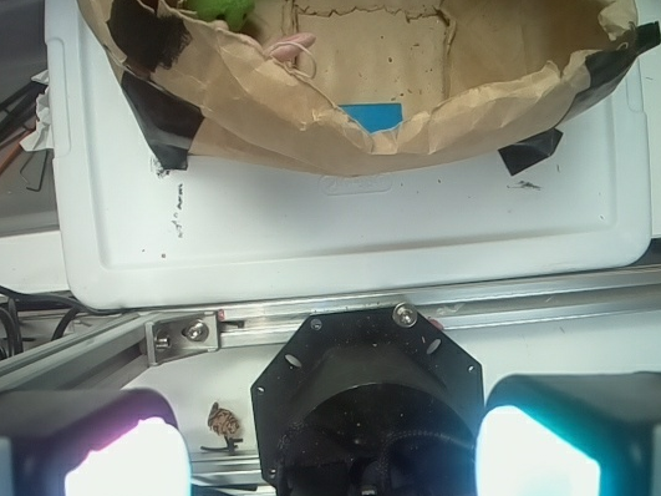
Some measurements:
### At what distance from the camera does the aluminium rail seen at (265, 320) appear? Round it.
30 cm

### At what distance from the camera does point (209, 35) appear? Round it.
16 cm

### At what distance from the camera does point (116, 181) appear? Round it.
30 cm

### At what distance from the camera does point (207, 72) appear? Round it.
17 cm

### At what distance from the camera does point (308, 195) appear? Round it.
30 cm

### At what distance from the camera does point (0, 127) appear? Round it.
35 cm

